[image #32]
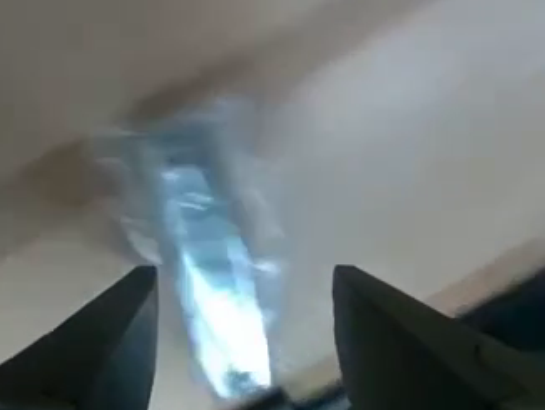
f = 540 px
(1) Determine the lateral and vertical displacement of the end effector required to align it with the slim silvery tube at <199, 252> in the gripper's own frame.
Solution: Left: 0.4 in, then up: 0.1 in
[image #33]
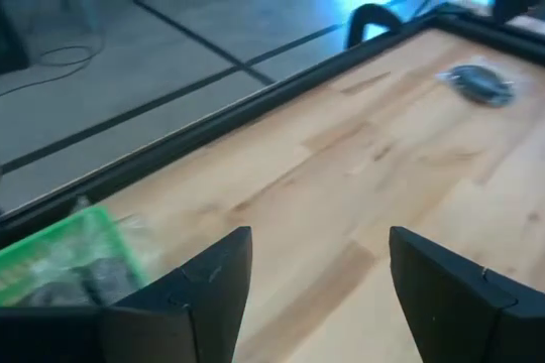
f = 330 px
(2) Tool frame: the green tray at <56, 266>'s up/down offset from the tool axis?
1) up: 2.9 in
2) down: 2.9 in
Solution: 2
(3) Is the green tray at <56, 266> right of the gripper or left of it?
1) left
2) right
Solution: 1
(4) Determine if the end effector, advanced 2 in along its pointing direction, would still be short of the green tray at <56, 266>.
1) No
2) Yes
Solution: 2
